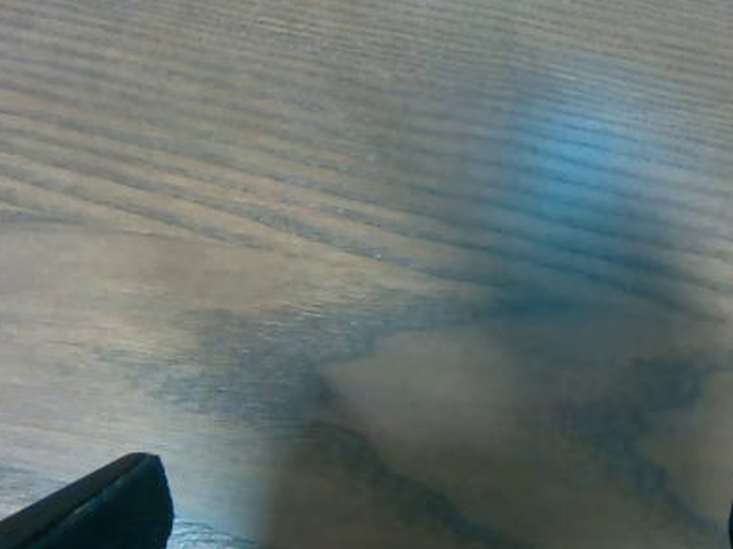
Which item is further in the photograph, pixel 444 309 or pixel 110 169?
pixel 110 169

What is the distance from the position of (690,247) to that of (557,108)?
0.195ft

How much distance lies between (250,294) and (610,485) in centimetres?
10.7

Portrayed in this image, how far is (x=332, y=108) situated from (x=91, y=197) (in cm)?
7.3

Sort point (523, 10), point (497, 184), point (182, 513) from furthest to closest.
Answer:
point (523, 10) > point (497, 184) > point (182, 513)

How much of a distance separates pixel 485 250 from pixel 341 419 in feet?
0.200

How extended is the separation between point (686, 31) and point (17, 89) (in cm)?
21.6

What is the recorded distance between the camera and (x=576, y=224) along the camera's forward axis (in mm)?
175

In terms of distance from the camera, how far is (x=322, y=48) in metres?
0.200

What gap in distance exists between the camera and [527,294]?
0.168 metres

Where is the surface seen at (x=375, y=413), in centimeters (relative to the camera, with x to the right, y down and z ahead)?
(0.3, 3.6, 15.9)

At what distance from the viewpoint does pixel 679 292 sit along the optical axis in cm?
16.6

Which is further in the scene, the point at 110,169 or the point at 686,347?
the point at 110,169

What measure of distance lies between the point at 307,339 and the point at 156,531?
0.242 feet

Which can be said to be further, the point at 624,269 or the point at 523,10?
the point at 523,10

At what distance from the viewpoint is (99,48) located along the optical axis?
204 millimetres

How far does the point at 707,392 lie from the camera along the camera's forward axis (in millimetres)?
156

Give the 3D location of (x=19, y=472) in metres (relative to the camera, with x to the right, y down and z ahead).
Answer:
(-0.083, 0.048, 0.159)

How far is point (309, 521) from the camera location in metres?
0.151

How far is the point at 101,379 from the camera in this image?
16.6 cm

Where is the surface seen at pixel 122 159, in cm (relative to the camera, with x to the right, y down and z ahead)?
(-7.0, -3.3, 18.9)

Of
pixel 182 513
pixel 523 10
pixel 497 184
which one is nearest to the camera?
pixel 182 513

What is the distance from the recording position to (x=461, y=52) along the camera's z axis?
198 mm
